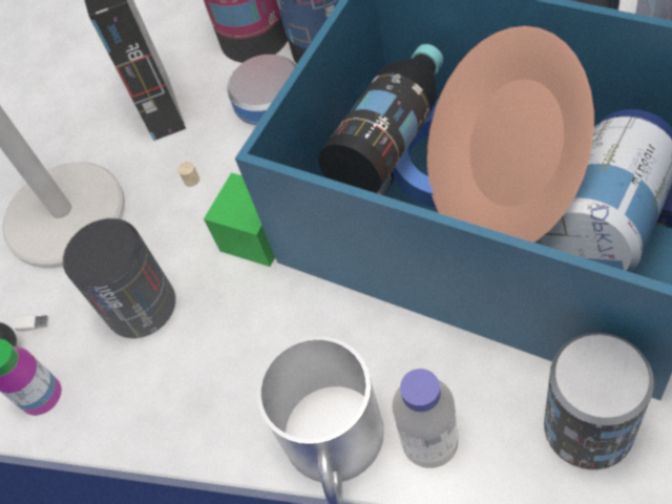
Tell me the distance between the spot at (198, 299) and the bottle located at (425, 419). 300 mm.
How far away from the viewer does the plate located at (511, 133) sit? 747 mm.
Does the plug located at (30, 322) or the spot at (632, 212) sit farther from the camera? The plug located at (30, 322).
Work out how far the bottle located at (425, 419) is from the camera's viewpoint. 649 mm.
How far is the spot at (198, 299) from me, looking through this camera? 852 mm.
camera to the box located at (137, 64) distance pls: 884 mm.
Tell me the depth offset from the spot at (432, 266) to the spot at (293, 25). 226 mm.
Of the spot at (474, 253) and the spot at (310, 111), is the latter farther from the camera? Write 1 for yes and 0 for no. 1
